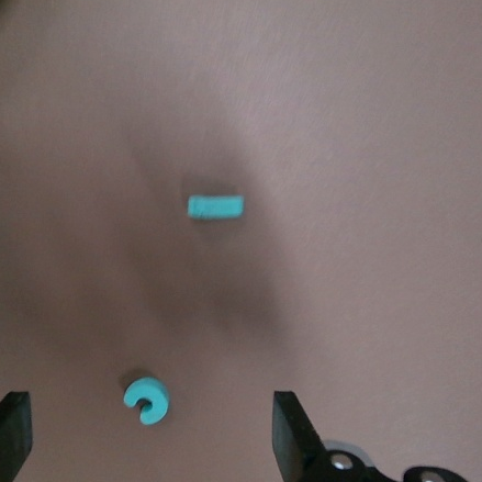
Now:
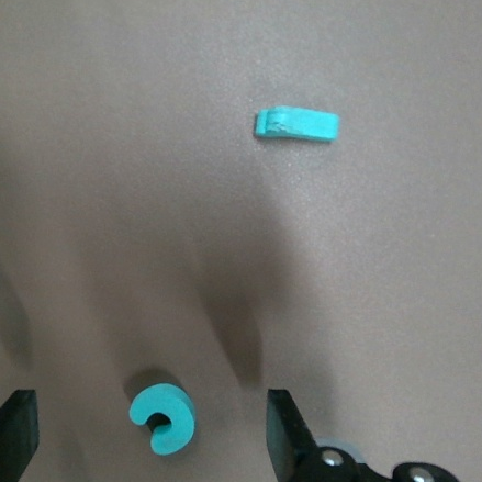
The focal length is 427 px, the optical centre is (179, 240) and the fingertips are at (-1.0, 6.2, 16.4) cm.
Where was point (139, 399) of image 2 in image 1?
[130, 389]
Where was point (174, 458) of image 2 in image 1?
[155, 426]
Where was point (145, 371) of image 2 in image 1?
[132, 371]
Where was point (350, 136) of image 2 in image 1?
[253, 209]
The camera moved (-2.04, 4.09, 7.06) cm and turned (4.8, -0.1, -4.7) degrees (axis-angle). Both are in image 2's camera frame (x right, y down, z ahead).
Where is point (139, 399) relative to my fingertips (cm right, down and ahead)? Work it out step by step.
In image 1: (130, 389)
Lens distortion: small
Without the rotation = (130, 389) rotated by (-4.8, 0.1, 4.7) degrees = (115, 426)
Parallax in y = 426 − 399 = 27 px
Pixels from centre = 426 − 240 = 186 px
Depth = (focal length × move down − pixels from centre × move ahead) ÷ parallax = (427 × 4.09 − 186 × 7.06) ÷ 27 = (1746.43 − 1313.16) ÷ 27 = 433.27 ÷ 27 = 16.0 cm
Right of the camera = (x − centre x) × depth ÷ focal length = (139 − 179) × 16.0 ÷ 427 = -1.5 cm
Down from the camera = (y − centre y) × depth ÷ focal length = (399 − 240) × 16.0 ÷ 427 = 6.0 cm
Offset = (right, down, depth) − fingertips = (-1.5, 6.0, 16.0) − (-1.0, 6.2, 16.4) = (-0.5, -0.2, -0.4) cm
Is that point where the fingertips would close? yes
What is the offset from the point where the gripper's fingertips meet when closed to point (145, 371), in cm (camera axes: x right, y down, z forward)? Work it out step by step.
In image 1: (132, 371)
Lens distortion: small
Without the rotation = (132, 371) rotated by (-4.8, 0.1, 4.7) degrees = (119, 407)
Parallax in y = 407 − 371 = 36 px
Pixels from centre = 407 − 240 = 167 px
Depth = (focal length × move down − pixels from centre × move ahead) ÷ parallax = (427 × 4.09 − 167 × 7.06) ÷ 36 = (1746.43 − 1179.02) ÷ 36 = 567.41 ÷ 36 = 15.8 cm
Right of the camera = (x − centre x) × depth ÷ focal length = (145 − 179) × 15.8 ÷ 427 = -1.3 cm
Down from the camera = (y − centre y) × depth ÷ focal length = (371 − 240) × 15.8 ÷ 427 = 4.8 cm
Offset = (right, down, depth) − fingertips = (-1.3, 4.8, 15.8) − (-1.0, 6.2, 16.4) = (-0.3, -1.4, -0.6) cm
Is that point where the fingertips would close? maybe
